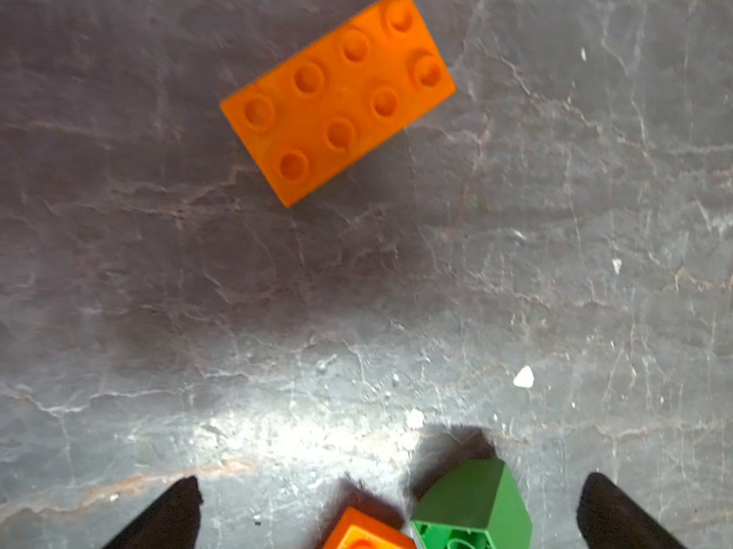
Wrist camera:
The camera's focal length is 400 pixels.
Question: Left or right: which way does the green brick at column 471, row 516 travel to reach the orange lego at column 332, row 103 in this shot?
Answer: Left

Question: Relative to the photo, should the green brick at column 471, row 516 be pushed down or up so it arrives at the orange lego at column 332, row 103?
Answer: Up

